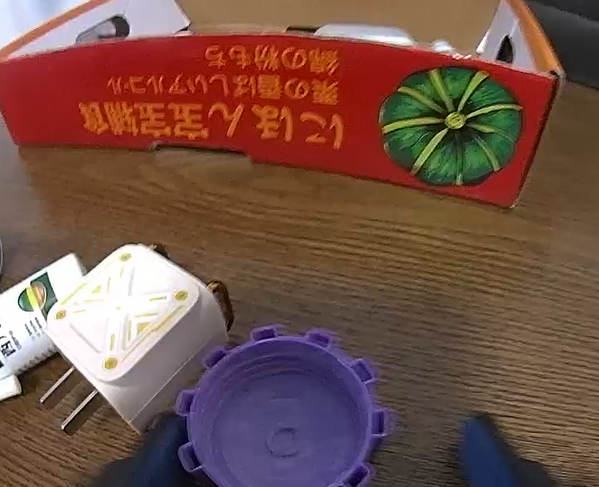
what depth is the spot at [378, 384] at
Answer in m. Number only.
0.129
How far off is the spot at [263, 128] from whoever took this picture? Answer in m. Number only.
0.199
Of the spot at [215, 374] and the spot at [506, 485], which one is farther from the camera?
spot at [215, 374]
